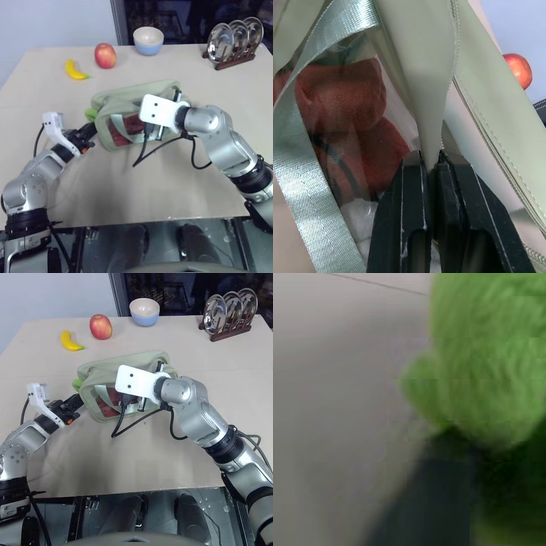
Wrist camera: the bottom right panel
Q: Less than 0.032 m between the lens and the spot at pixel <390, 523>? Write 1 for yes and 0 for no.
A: 0
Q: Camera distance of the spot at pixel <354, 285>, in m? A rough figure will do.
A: 0.24 m
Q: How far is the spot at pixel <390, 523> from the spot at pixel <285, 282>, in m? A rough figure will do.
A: 0.17 m
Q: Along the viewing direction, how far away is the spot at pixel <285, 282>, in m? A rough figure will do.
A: 0.22 m
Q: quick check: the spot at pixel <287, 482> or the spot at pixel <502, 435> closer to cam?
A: the spot at pixel <502, 435>
